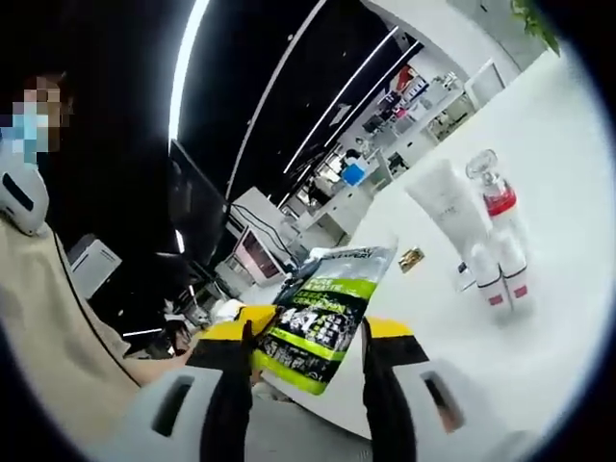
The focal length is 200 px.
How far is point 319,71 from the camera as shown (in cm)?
290.0

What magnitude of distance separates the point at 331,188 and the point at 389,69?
388.1cm

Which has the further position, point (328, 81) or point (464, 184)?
point (328, 81)

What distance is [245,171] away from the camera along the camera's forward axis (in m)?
4.34

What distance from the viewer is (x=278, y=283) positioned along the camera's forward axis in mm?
767

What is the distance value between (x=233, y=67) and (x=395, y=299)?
8.718 feet

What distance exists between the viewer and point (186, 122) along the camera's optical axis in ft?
6.23

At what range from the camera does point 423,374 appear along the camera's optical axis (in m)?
0.05

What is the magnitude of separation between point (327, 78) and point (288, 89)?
1.05 meters

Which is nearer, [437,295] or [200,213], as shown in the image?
[437,295]

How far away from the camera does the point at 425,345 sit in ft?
0.72

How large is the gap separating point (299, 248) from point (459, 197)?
4.10 m

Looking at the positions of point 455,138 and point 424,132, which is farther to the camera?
point 424,132

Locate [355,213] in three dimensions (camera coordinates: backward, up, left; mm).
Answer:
(-2952, 266, -744)

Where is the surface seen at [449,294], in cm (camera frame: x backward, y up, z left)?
(-25.3, -10.0, -22.8)

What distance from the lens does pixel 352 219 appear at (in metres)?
3.06

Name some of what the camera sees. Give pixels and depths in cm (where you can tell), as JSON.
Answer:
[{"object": "tube", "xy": [452, 212], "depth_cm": 17.2}, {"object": "white worktop", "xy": [539, 173]}, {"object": "green-and-black pouch", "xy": [322, 312]}, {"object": "red-collared bottle", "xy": [496, 207]}]

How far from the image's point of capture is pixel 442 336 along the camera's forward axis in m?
0.20
